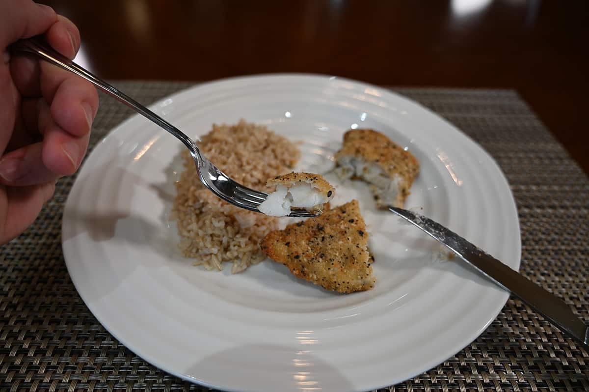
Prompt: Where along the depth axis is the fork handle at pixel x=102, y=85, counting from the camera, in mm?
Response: From the look of it, the fork handle at pixel x=102, y=85 is 226 mm from the camera.

